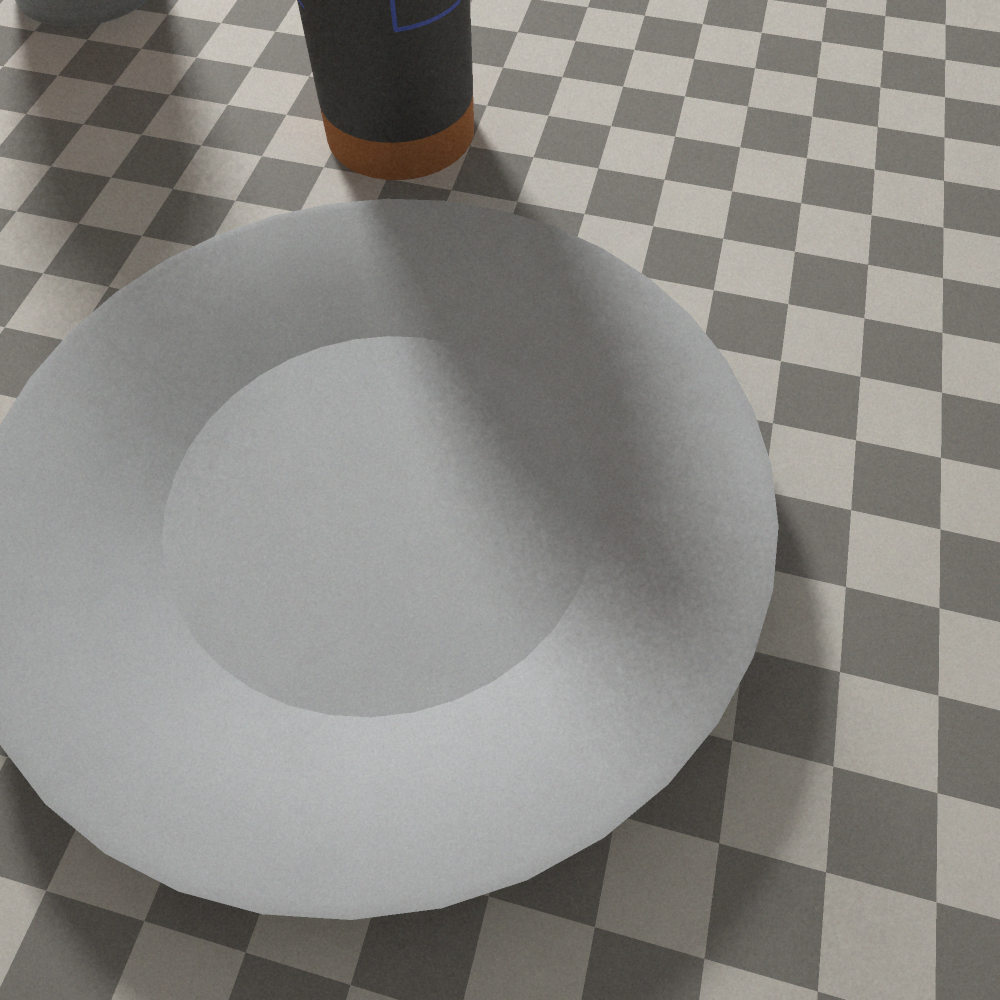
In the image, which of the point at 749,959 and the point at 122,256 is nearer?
the point at 749,959

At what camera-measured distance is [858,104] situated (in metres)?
0.310

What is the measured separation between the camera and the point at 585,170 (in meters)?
0.294

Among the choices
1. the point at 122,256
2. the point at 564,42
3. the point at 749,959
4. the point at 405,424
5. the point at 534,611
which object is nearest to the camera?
the point at 749,959

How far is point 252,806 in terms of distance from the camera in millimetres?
179

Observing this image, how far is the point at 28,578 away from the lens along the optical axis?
8.01 inches

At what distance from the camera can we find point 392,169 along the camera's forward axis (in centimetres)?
28.8

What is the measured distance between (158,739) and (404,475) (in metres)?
0.088

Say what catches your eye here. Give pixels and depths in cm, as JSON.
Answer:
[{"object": "plate", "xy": [375, 558], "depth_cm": 21.7}]

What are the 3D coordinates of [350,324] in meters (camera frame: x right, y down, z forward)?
(-0.044, -0.052, 0.253)

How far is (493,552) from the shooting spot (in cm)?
21.8

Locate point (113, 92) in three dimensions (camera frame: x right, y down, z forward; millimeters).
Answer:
(-143, -151, 316)

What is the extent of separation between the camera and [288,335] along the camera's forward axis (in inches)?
9.84

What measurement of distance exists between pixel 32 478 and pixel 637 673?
15.8 cm

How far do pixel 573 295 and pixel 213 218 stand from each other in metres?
0.126

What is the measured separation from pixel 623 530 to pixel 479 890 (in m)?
0.092

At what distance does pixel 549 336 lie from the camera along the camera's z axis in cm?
24.6
